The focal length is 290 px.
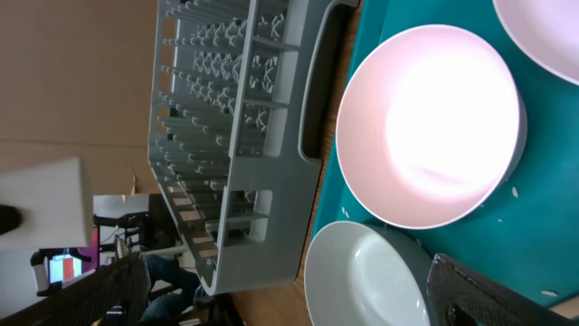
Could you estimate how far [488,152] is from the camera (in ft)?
0.582

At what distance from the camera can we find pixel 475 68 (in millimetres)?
174

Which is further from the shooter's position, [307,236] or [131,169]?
[131,169]

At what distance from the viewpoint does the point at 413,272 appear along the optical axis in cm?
17.5

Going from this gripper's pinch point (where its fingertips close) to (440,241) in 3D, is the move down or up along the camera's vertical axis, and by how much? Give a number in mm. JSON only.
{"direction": "down", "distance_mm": 22}

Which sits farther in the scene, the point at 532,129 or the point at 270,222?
the point at 270,222

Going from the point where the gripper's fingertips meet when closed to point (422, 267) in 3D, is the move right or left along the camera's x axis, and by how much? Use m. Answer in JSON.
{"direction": "right", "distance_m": 0.087}

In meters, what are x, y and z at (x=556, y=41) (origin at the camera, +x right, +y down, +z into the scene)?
(0.136, -0.061, 0.147)

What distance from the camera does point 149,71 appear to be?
78.6cm

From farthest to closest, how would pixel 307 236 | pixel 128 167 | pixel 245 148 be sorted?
pixel 128 167, pixel 307 236, pixel 245 148

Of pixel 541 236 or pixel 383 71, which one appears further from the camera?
pixel 383 71

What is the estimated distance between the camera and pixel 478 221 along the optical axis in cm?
18.6

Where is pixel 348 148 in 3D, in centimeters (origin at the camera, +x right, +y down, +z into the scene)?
(4.7, -1.0, 22.7)

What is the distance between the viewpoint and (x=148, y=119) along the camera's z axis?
0.817m

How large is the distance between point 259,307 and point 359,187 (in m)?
0.315

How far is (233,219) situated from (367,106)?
16.4 centimetres

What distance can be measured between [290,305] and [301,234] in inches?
4.06

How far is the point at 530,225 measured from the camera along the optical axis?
0.163m

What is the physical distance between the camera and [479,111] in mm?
177

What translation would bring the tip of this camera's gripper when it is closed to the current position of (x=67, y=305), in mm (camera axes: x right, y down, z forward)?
(-47, -4, -32)

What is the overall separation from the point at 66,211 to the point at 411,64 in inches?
11.69

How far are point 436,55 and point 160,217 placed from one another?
4070mm

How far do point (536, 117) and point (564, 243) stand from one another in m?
0.068

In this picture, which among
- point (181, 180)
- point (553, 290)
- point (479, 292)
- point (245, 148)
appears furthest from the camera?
point (181, 180)

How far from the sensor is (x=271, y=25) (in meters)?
0.258

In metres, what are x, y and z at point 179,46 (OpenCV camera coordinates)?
(-0.231, -0.246, 0.628)

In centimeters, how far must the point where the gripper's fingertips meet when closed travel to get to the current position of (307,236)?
25.5
